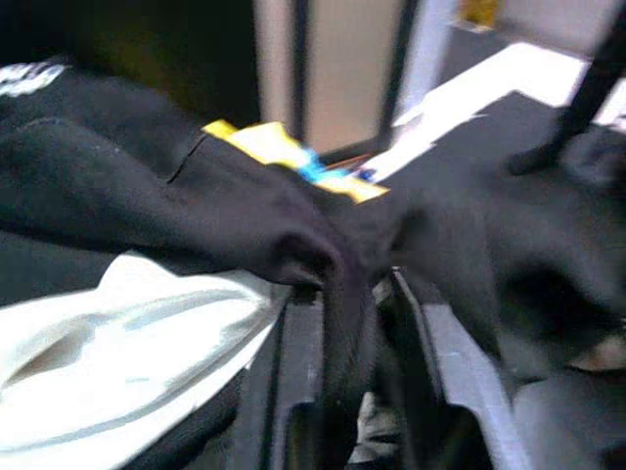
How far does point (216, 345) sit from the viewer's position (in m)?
0.100

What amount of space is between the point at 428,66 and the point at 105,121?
42.86 inches

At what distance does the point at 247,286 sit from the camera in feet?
0.337

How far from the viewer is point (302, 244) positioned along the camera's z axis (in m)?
0.094

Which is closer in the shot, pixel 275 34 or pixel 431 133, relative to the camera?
pixel 275 34

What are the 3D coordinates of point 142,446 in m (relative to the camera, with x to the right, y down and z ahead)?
(-0.041, 0.052, 0.093)

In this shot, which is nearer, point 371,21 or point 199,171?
point 199,171

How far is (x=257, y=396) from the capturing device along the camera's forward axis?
0.068 m

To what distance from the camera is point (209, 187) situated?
0.370 ft

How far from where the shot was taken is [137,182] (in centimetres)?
10.6

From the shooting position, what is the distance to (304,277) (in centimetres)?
9.2

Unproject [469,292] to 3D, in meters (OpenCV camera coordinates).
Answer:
(0.044, 0.018, 0.110)

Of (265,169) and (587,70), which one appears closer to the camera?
(265,169)

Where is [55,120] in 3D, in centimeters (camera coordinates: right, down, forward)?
(-7.5, -3.2, 11.3)

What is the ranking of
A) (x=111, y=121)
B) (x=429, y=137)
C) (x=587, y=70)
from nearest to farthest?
(x=111, y=121)
(x=587, y=70)
(x=429, y=137)

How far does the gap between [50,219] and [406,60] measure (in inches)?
39.73

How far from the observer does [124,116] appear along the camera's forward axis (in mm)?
126

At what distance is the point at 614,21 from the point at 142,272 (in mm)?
1168

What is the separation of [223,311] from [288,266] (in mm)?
23

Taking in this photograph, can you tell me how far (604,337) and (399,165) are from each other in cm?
105.1

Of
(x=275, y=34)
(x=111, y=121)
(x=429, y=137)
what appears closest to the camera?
(x=111, y=121)

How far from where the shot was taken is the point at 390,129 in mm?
1099
